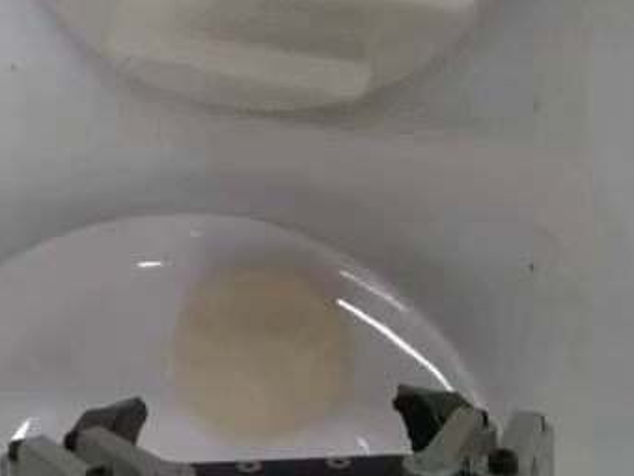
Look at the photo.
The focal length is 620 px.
**Question:** How far does the plate at (49,342) lie from the point of view of this shot?
A) 7 inches B) 11 inches C) 5 inches
**Answer:** B

**Question:** So how far away from us is the surface at (140,282) in this picture?
A) 21 inches B) 11 inches C) 38 inches
**Answer:** B

**Question:** please estimate depth for the surface at (34,172)
A) 12 inches B) 7 inches
**Answer:** A

**Question:** Depth of the surface at (590,70) minus depth of the surface at (68,364)?
A) 9 inches B) 6 inches C) 4 inches D) 3 inches
**Answer:** C

**Question:** Tell me the distance between the camera and the surface at (217,314).
A) 41 inches B) 12 inches C) 22 inches D) 6 inches
**Answer:** B

